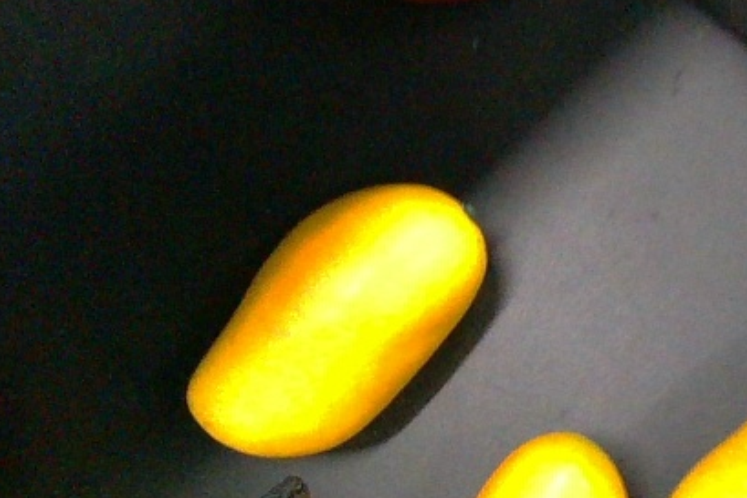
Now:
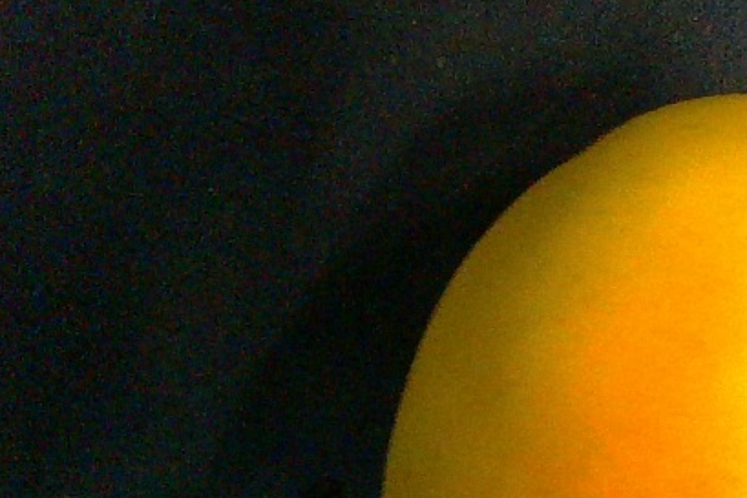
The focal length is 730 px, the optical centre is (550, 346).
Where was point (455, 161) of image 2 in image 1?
[302, 192]
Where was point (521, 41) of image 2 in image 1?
[333, 156]
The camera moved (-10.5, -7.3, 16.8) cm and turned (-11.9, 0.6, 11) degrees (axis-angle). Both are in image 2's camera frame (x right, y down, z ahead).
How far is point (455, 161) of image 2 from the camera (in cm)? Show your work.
Same point in image 1: (302, 192)
Lens distortion: small
Corrected for the turn = (302, 192) rotated by (11.9, -0.6, -11) degrees = (236, 80)
Disparity in x = 236 - 455 = -219 px
Pixels from centre = 236 - 550 = -314 px
Depth = (focal length * move right - pixels from centre * move ahead) / disparity = (730 * (-10.5) - (-314) * 16.8) / (-219) = (-7665 - (-5275.2)) / (-219) = -2389.8 / (-219) = 10.9 cm
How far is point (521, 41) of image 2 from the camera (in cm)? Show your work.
Same point in image 1: (333, 156)
Lens distortion: small
Corrected for the turn = (333, 156) rotated by (11.9, -0.6, -11) degrees = (258, 33)
Disparity in x = 258 - 521 = -263 px
Pixels from centre = 258 - 550 = -292 px
Depth = (focal length * move right - pixels from centre * move ahead) / disparity = (730 * (-10.5) - (-292) * 16.8) / (-263) = (-7665 - (-4905.6)) / (-263) = -2759.4 / (-263) = 10.5 cm
